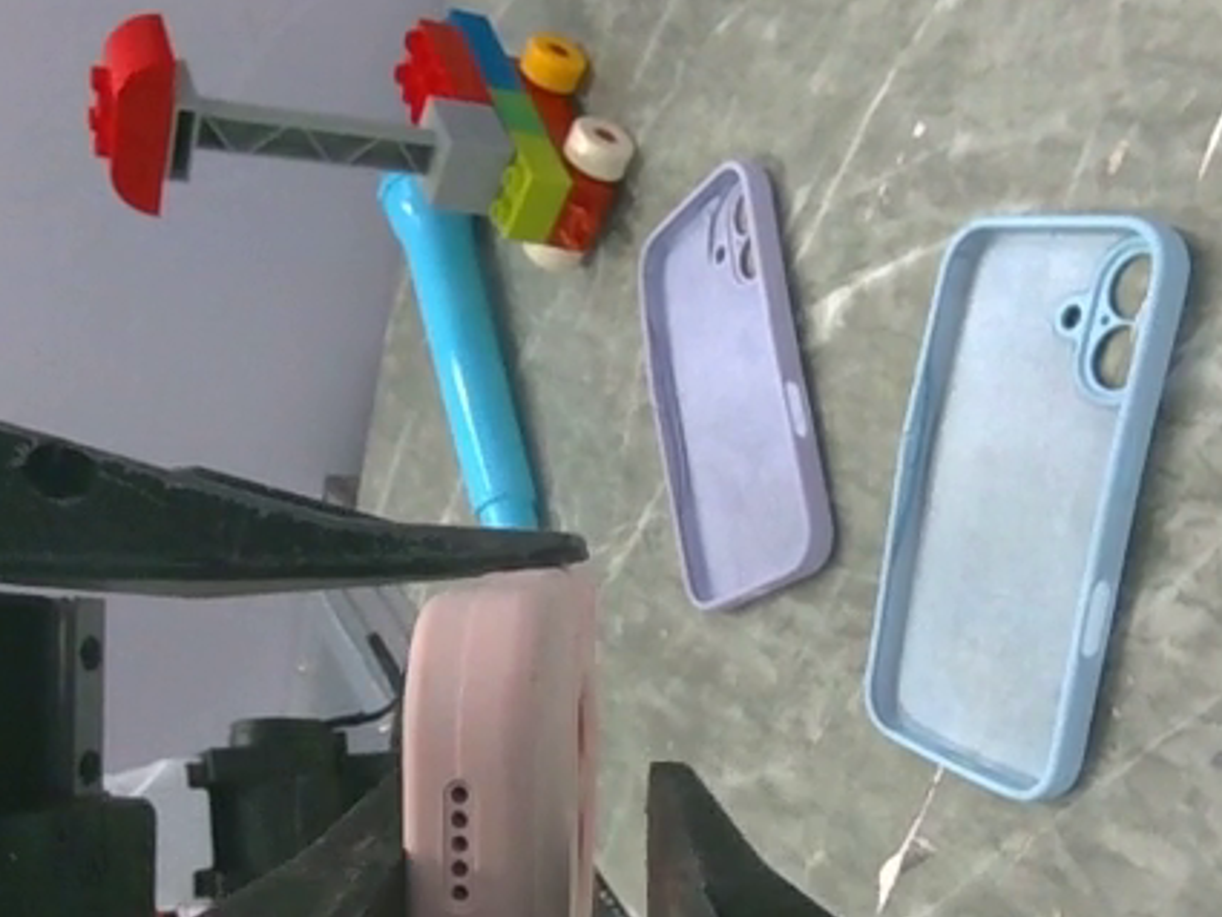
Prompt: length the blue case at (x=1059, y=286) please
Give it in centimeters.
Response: 15.4cm.

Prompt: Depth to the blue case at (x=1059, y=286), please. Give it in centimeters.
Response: 32.8cm.

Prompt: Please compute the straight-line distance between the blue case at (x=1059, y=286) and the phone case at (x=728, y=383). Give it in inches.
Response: 5.8in.

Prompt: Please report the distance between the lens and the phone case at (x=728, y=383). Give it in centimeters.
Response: 45.5cm.

